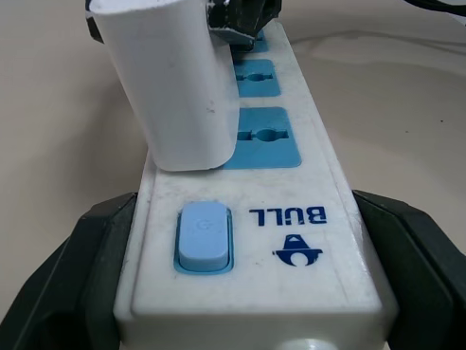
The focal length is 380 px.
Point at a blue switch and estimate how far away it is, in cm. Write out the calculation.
Position in the image: (203, 251)
Edges: (177, 237), (230, 237)
Span in pixels = 230 − 177 = 53 px
True span ≈ 1.2 cm
Distance = focal length × true span / span in pixels = 380 × 1.2 / 53 = 8.6 cm
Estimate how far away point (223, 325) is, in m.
0.077
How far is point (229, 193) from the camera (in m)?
0.100
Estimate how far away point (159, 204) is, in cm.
9.7
